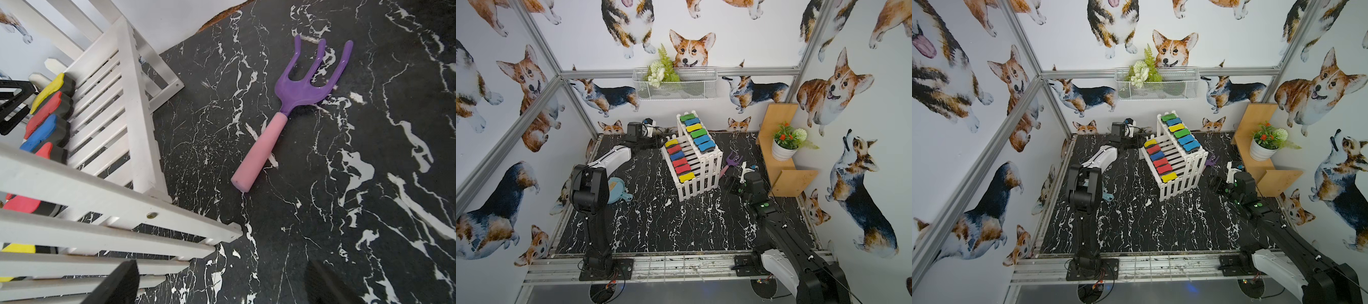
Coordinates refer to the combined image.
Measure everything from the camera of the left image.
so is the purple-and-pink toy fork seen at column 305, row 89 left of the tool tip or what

No.

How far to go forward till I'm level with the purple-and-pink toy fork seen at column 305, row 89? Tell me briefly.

Approx. 21.7 cm.

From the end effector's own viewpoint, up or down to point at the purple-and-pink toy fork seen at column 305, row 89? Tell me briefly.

Up, in its own frame.

